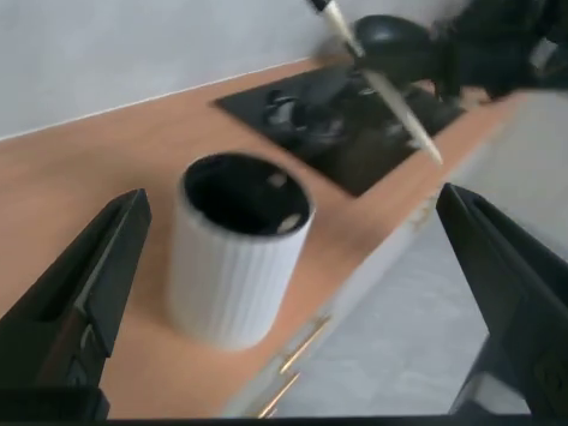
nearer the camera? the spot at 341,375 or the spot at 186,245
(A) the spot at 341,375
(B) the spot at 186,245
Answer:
B
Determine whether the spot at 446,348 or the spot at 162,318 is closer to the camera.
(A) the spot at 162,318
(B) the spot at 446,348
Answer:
A
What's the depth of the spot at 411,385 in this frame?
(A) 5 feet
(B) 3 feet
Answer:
A
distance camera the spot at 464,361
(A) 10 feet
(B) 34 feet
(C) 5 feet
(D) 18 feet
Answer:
C
